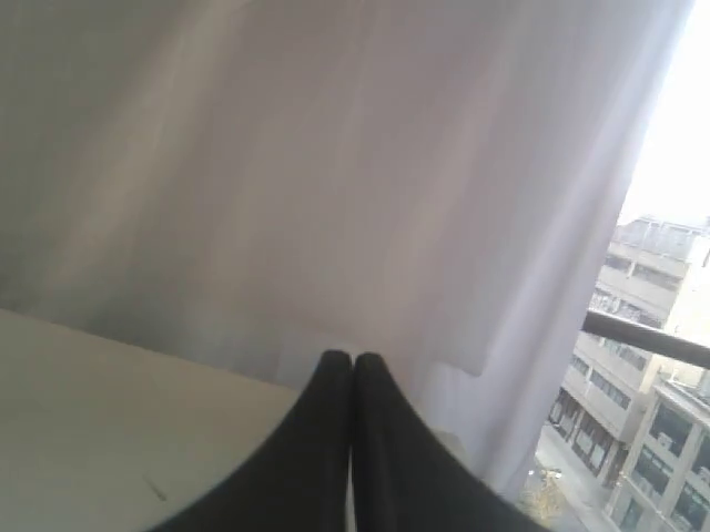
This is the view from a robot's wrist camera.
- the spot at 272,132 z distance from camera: 69 centimeters
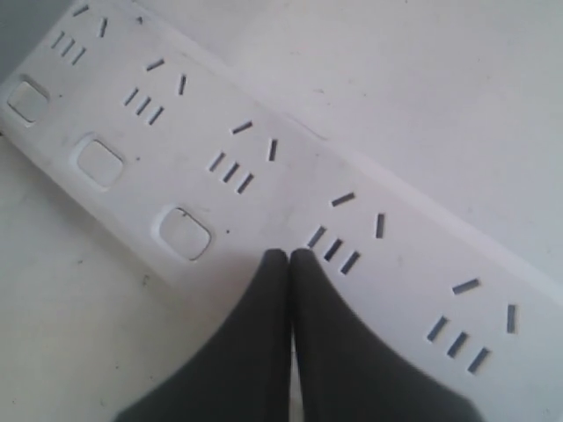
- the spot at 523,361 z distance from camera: 12 centimeters
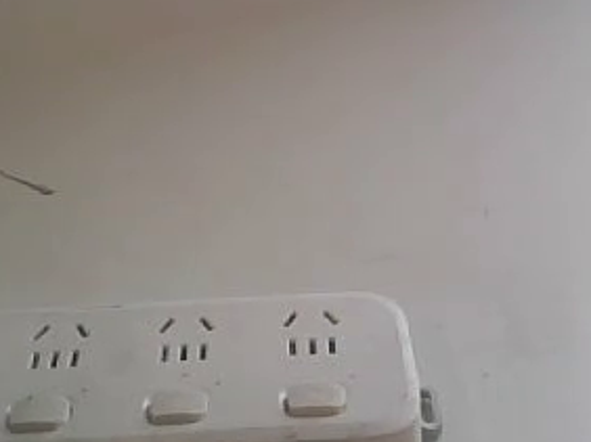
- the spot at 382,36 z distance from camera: 53 centimeters
